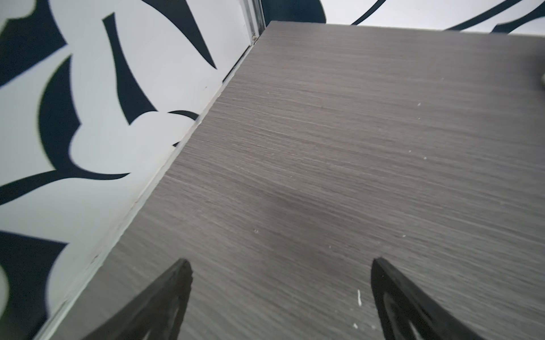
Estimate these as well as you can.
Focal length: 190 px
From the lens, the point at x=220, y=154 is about 24.6 cm away.
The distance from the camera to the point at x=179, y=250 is 19.0 cm.
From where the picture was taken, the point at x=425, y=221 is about 16.7 cm away.
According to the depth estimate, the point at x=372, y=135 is 22.3 cm from the camera.
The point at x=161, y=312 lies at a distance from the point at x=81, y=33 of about 27.8 cm.
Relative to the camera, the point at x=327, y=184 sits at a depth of 19.8 cm.
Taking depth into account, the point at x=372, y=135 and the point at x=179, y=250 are 24.0 cm apart.
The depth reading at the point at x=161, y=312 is 7.7 cm.
